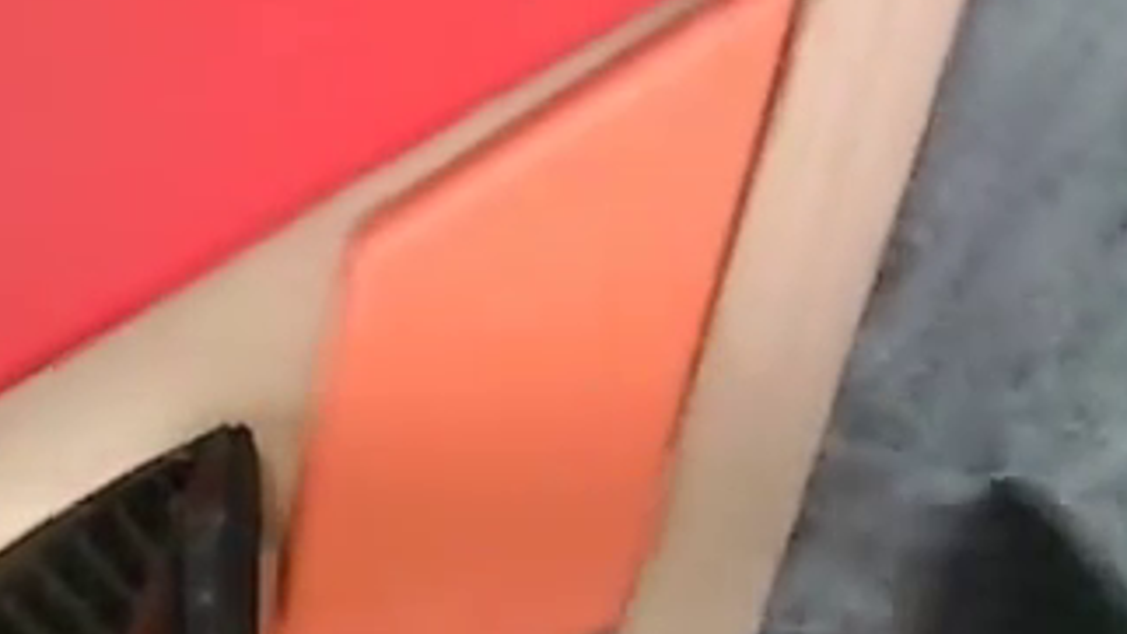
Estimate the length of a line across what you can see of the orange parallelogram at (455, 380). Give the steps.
True size ≈ 2.6 cm
Opposite edges: (323, 344), (674, 440)
Size in the image = √((674 - 323)² + (440 - 344)²) = 364 px
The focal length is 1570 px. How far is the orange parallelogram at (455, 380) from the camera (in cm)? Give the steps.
Distance = focal length · true size / size in the image = 1570 · 2.6 / 364 = 11.2 cm
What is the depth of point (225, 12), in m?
0.103
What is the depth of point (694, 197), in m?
0.109
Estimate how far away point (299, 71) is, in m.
0.104
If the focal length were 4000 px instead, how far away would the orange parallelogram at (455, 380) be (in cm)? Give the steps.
Distance = focal length · true size / size in the image = 4000 · 2.6 / 364 = 28.6 cm
